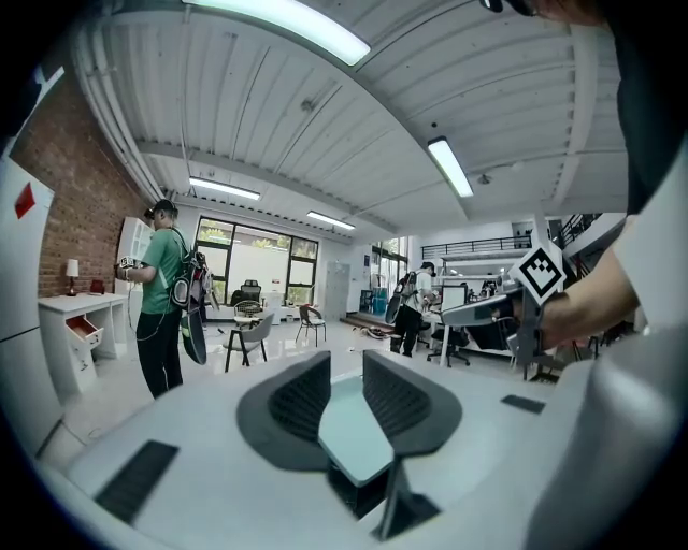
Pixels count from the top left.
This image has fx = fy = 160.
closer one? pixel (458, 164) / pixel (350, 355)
pixel (458, 164)

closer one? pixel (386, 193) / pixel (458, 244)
pixel (386, 193)

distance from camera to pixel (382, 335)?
3.10 m

